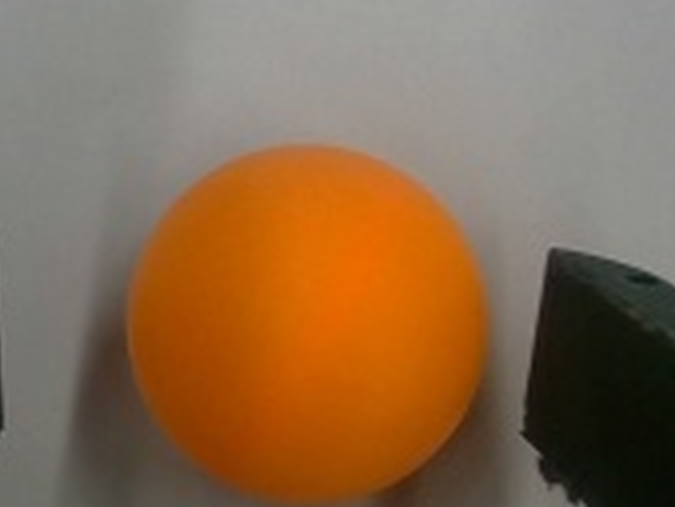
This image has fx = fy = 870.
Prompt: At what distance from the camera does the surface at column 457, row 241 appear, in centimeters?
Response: 9.6 cm

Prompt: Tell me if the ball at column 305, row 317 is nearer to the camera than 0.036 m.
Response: no

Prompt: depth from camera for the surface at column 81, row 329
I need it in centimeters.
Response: 12.0 cm

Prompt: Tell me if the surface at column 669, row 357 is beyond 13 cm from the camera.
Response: no

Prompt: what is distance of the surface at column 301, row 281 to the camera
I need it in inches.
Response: 3.3 in

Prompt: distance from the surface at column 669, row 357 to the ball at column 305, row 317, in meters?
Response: 0.031 m

